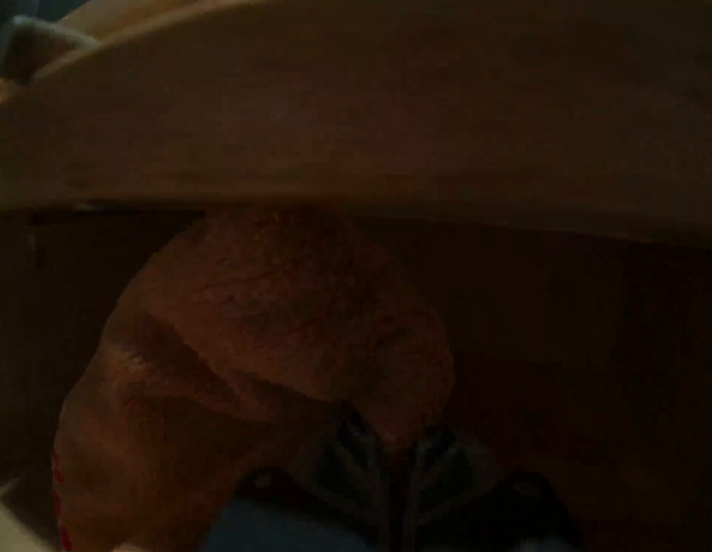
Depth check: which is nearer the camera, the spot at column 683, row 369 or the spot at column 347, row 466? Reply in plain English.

the spot at column 347, row 466

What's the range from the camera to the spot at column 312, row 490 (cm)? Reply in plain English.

Roughly 6.9 centimetres.

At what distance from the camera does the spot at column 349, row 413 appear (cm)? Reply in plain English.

I'd say 9.7 centimetres.

